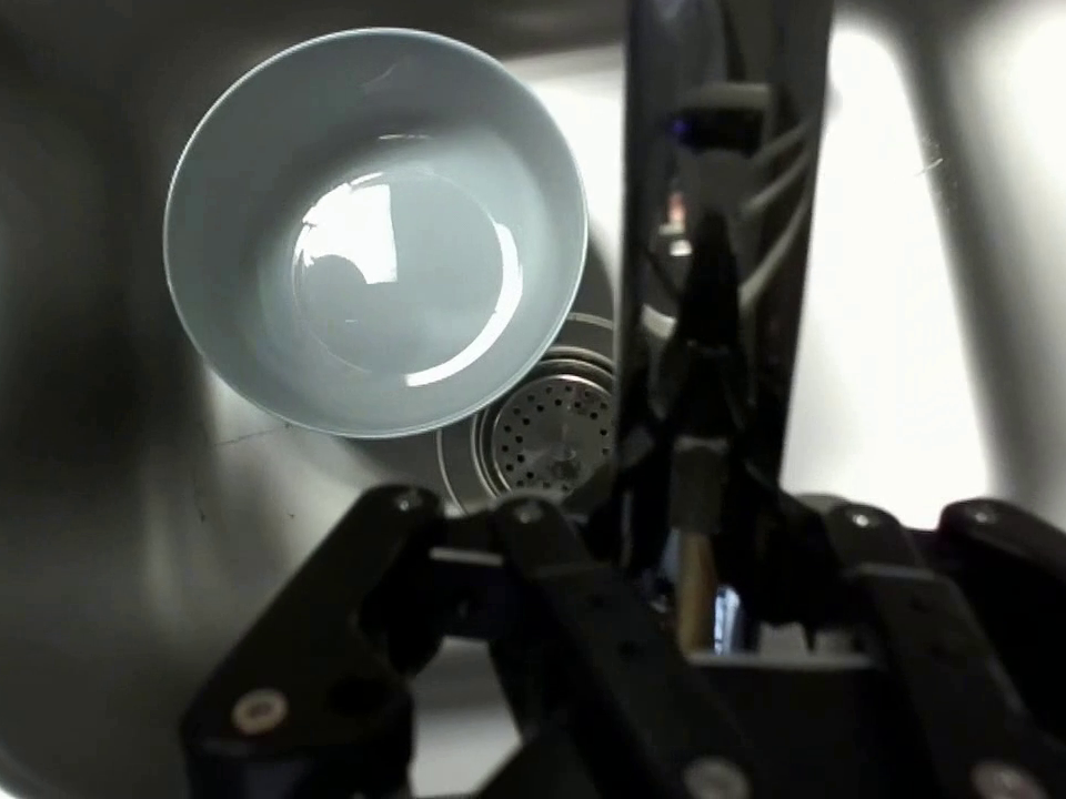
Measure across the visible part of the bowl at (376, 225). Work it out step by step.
True span ~ 18.2 cm
Edges: (199, 350), (549, 117)
Span in pixels = sqrt((549 - 199)**2 + (350 - 117)**2) = 420 px
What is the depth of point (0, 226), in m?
0.30
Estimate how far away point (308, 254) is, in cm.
40.9
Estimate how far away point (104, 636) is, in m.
0.31
